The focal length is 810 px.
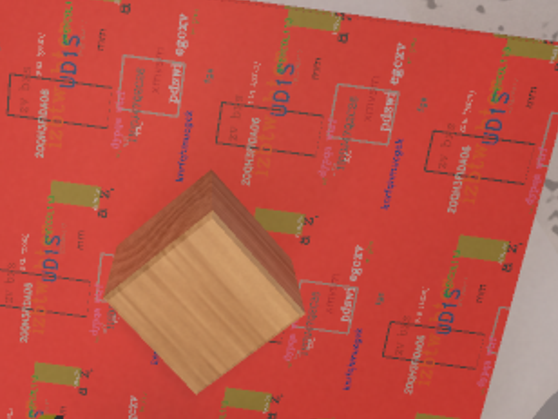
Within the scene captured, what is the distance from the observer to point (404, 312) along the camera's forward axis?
10.52 inches

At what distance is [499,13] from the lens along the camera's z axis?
0.25m

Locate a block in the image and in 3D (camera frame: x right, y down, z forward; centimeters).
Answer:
(203, 283), at (-2.0, 2.0, 21.6)

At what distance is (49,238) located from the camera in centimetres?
24.8

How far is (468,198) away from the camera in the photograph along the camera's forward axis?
25.6cm

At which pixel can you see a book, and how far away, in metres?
[105,127], 0.238 metres

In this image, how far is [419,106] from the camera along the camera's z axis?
0.802 ft
